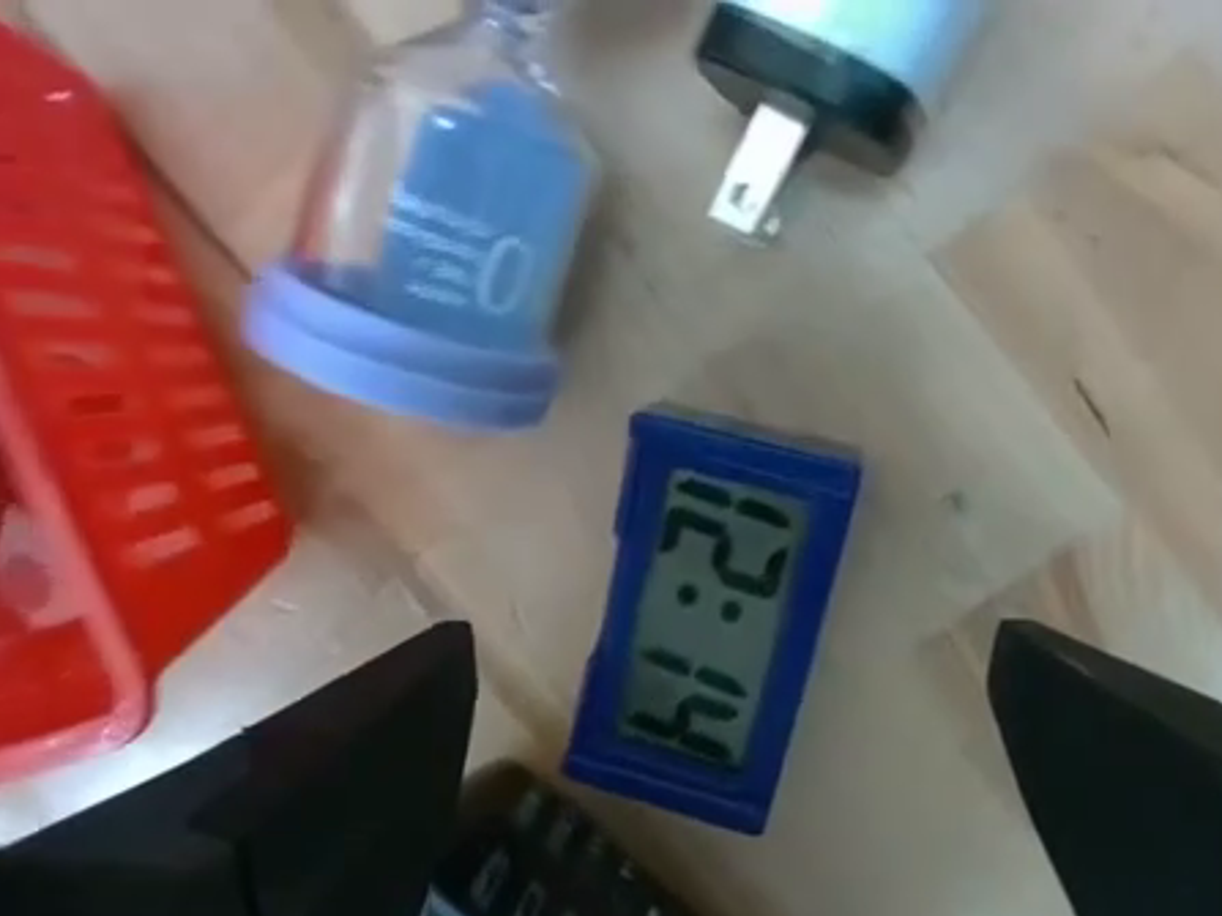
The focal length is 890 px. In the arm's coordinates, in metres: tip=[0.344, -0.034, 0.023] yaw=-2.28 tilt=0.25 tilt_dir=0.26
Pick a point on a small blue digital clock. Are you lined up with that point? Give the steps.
Small blue digital clock: at (709, 649)
Going straight down, the gripper lands at: (758, 601)
Error right in the image ~ -0.006 m
Error up in the image ~ -0.008 m
Image right, in the arm's axes = (cos(yaw), sin(yaw)) = (cos(-2.28), sin(-2.28)) = (-0.651, -0.759)
Image up, in the arm's axes = (-sin(yaw), cos(yaw)) = (0.759, -0.651)
Move = error right * image right + error up * image up = -0.006 * (-0.651, -0.759) + (-0.008) * (0.759, -0.651) = (-0.002, 0.010) m
Goal = tip + move = (0.344, -0.034) + (-0.002, 0.010) = (0.342, -0.024) m
Distance to move = sqrt((-0.002)**2 + 0.010**2) = 0.010 m
Lined up (within 0.02 m)? 0.010 < 0.02, so yes
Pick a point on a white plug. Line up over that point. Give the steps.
White plug: at (829, 66)
Going straight down, the gripper lands at: (758, 601)
Error right in the image ~ 0.009 m
Error up in the image ~ 0.068 m
Image right, in the arm's axes = (cos(yaw), sin(yaw)) = (cos(-2.28), sin(-2.28)) = (-0.651, -0.759)
Image up, in the arm's axes = (-sin(yaw), cos(yaw)) = (0.759, -0.651)
Move = error right * image right + error up * image up = 0.009 * (-0.651, -0.759) + 0.068 * (0.759, -0.651) = (0.046, -0.051) m
Goal = tip + move = (0.344, -0.034) + (0.046, -0.051) = (0.390, -0.085) m
Distance to move = sqrt(0.046**2 + (-0.051)**2) = 0.069 m
Lined up already (within 0.02 m)? 0.069 >= 0.02, so no
